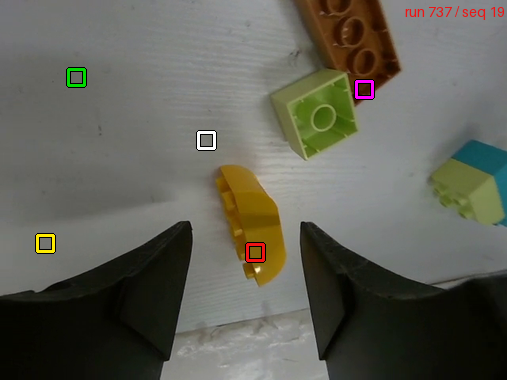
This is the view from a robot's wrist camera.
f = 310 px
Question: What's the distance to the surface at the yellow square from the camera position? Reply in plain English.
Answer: The surface at the yellow square sits about 0.155 m away.

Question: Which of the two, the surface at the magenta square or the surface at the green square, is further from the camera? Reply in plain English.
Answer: The surface at the magenta square, by depth.

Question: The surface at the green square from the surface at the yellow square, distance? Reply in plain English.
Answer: It comes to 0.085 m.

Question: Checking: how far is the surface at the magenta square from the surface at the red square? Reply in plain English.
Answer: Close to 0.102 m.

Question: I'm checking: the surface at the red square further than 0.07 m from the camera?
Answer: Yes

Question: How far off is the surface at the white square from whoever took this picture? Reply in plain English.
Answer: The depth is 0.156 m.

